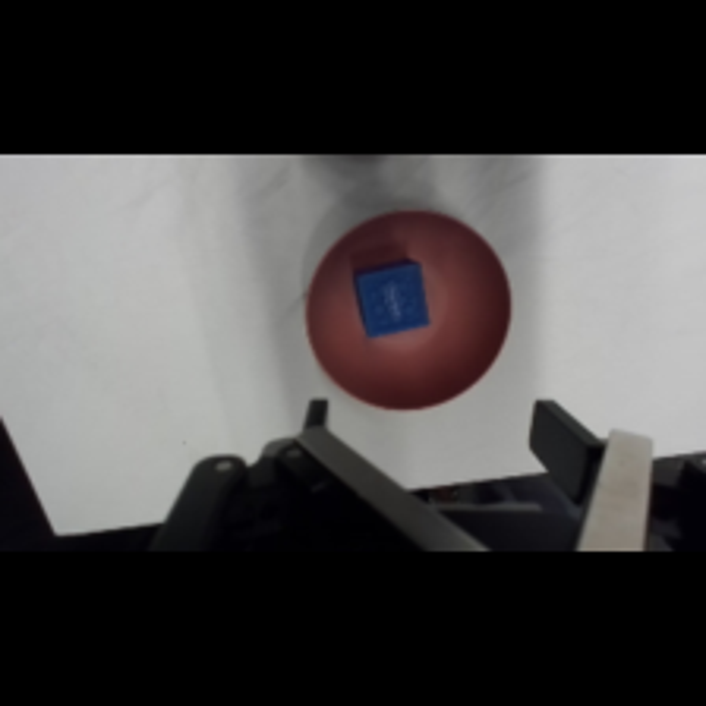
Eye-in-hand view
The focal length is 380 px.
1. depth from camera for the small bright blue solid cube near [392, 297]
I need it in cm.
Around 34.9 centimeters.
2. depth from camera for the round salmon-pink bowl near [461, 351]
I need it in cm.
Around 36.7 centimeters.
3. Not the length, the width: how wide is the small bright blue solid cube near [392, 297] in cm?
Around 6.0 centimeters.
